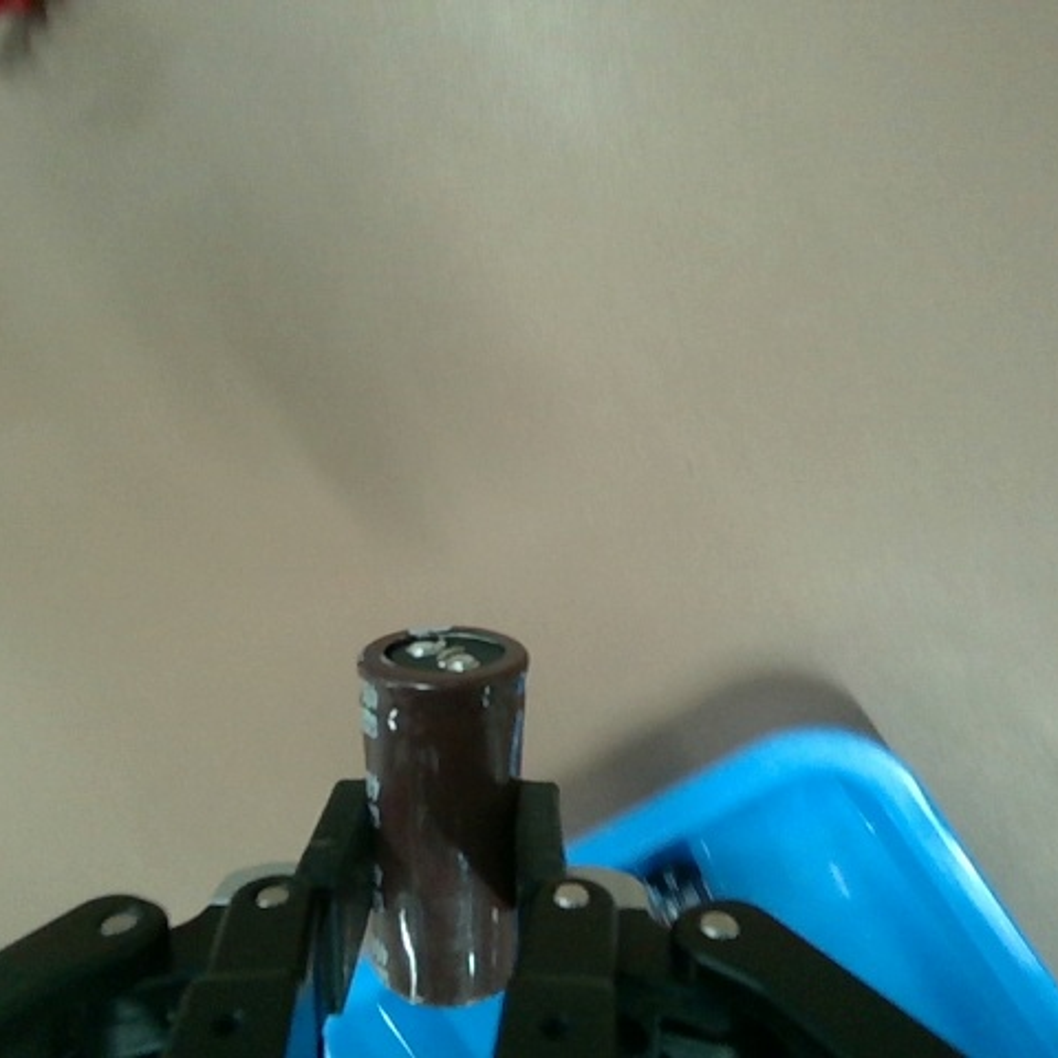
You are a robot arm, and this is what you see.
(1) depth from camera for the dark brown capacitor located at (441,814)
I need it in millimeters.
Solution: Looks like 146 mm.
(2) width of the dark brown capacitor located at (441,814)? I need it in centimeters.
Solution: 2.6 cm
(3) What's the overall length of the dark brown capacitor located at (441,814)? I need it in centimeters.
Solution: Roughly 6.9 cm.
